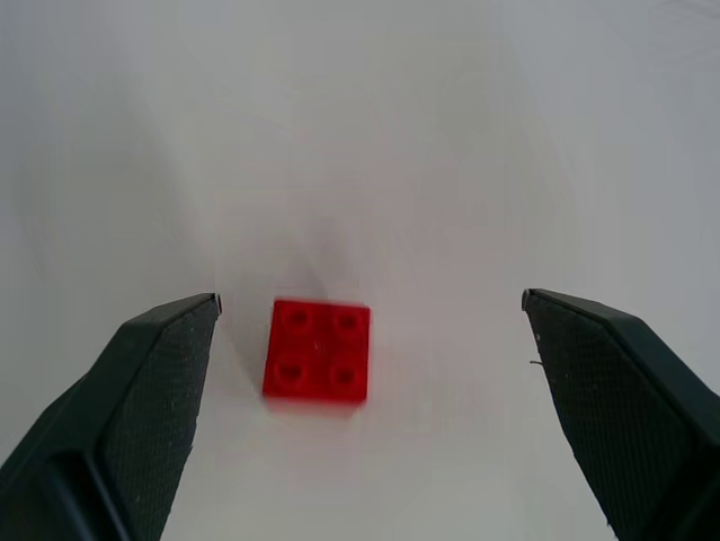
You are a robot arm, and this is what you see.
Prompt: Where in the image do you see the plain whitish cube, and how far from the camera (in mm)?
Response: not in this picture

Prompt: Find the distance between the red cube and the camera. (Unit: mm) Digits only.
Response: 132

